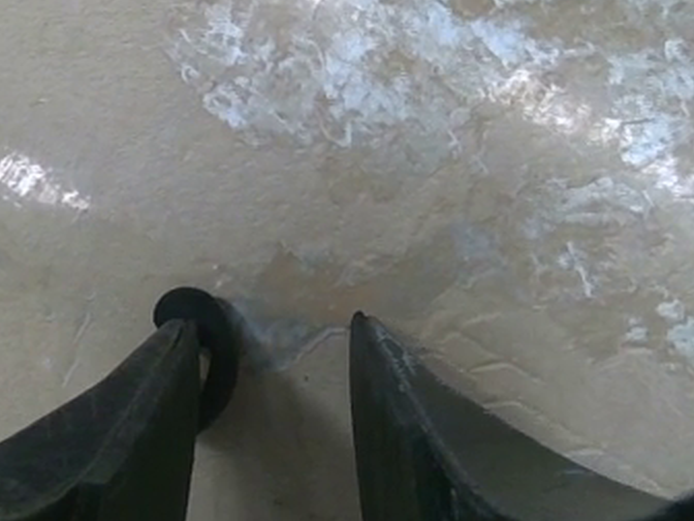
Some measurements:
| depth reading for pixel 75,319 (mm) | 164 |
| pixel 637,327 observed depth (mm) | 147 |
| distance camera to pixel 597,395 (mm) | 149 |
| pixel 304,447 camera depth (mm) | 158 |
| pixel 604,87 depth estimate (mm) | 145 |
